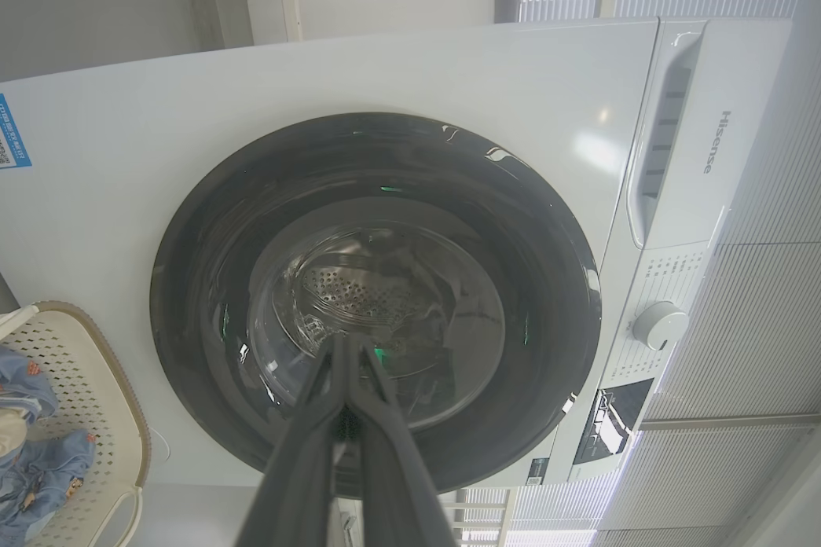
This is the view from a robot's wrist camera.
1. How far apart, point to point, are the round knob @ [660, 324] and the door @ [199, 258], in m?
Straight-line distance, the round knob @ [660, 324] to the door @ [199, 258]: 0.502m.
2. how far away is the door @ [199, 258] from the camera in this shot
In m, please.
Along the camera's viewing axis, the door @ [199, 258] is 0.385m out.
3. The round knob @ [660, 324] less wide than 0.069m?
Yes
